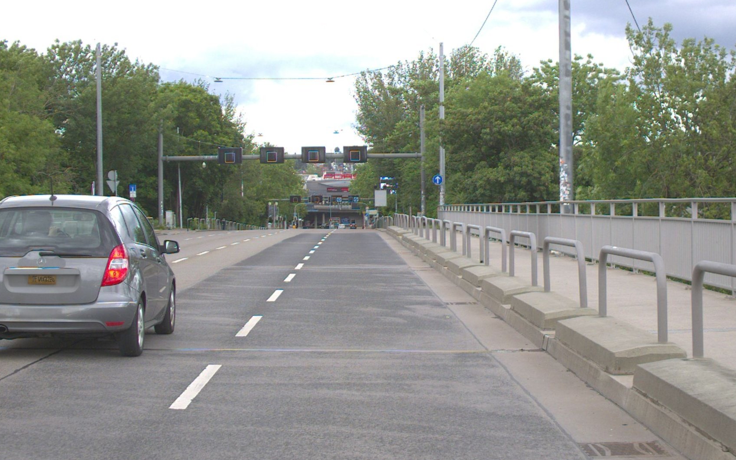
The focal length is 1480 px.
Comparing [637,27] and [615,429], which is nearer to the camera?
[615,429]

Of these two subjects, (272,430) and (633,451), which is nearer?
(633,451)

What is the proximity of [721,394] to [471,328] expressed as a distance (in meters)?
9.04

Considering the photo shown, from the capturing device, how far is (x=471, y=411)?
10.9m

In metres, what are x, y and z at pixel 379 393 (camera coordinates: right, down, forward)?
(0.09, 1.30, 11.97)

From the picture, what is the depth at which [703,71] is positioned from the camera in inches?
1431

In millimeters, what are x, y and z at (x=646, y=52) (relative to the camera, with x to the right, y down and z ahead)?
(6706, -4238, 35650)

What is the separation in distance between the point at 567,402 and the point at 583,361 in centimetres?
204

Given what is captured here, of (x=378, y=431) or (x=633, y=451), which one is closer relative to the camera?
(x=633, y=451)

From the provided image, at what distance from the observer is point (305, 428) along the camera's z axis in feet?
32.7

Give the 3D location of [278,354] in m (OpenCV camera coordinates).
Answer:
(-0.88, 1.23, 14.72)

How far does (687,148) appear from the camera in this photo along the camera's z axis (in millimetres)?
34258

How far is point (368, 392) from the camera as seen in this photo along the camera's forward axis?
38.9 feet

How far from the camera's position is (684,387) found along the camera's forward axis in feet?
31.3

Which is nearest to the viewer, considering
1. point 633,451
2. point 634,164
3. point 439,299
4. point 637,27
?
point 633,451

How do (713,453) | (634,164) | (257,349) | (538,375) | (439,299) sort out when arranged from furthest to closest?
(634,164) → (439,299) → (257,349) → (538,375) → (713,453)

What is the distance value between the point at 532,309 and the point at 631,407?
7.07 m

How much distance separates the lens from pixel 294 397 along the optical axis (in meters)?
11.6

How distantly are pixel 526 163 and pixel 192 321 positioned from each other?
59323 mm

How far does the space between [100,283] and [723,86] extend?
27166 millimetres

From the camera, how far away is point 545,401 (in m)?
11.4

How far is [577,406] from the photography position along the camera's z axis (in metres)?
11.1

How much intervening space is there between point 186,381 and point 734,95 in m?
27.8
